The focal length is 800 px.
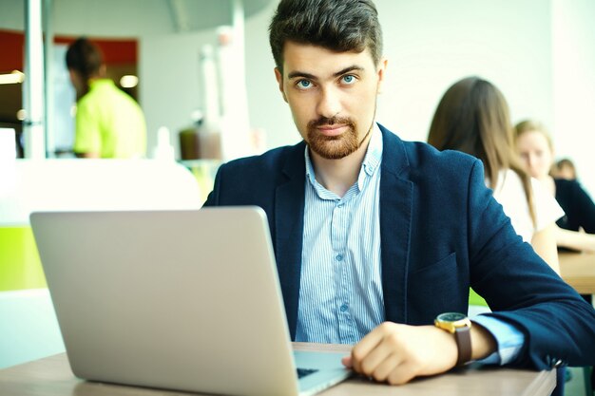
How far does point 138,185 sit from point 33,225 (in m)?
1.23

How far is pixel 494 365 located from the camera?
110 cm

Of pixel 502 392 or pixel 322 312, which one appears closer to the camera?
pixel 502 392

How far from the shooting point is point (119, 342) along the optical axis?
103 cm

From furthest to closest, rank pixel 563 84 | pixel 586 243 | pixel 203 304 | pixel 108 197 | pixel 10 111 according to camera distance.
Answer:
pixel 563 84
pixel 10 111
pixel 586 243
pixel 108 197
pixel 203 304

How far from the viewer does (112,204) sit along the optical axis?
2.24 metres

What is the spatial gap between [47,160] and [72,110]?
5.37 meters

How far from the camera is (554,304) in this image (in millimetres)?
1210

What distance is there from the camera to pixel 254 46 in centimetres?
831

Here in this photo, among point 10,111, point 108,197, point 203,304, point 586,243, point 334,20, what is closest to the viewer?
point 203,304

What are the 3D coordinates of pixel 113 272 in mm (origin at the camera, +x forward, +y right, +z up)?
(979, -225, -91)

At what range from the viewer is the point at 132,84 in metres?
8.80

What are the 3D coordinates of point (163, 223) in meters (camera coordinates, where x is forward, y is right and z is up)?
(0.92, -0.15, -0.03)

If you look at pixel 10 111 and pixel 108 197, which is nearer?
pixel 108 197

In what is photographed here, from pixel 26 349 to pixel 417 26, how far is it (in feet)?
19.7

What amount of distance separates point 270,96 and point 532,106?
2702mm

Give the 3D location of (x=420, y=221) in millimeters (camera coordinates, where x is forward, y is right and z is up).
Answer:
(1468, 226, -44)

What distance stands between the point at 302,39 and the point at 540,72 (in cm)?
546

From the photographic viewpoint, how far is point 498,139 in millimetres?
2539

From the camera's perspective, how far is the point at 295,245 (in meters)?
1.53

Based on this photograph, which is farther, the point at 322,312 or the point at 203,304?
the point at 322,312

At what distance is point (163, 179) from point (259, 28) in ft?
20.7

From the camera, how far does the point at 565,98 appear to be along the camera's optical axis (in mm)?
6477
